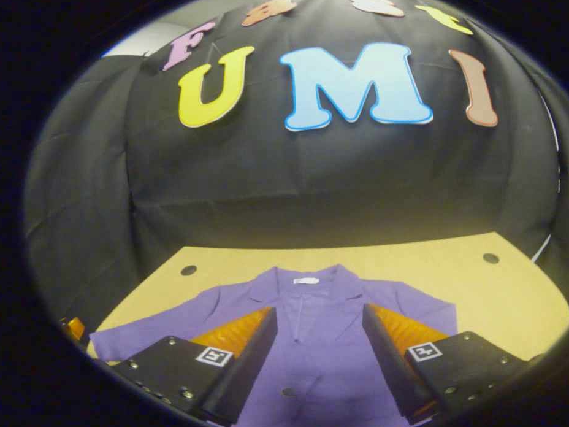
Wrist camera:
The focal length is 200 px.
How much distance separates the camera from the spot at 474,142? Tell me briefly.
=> Close to 29.2 cm.
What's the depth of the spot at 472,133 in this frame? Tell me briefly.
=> 28.6 cm from the camera.
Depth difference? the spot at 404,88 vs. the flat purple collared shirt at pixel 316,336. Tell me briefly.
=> Roughly 7.1 cm.
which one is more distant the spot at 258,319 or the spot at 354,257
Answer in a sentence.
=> The spot at 354,257 is further.
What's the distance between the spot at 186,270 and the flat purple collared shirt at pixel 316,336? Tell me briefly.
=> About 40.3 cm apart.
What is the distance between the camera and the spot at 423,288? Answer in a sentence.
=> It's about 27.3 cm away.
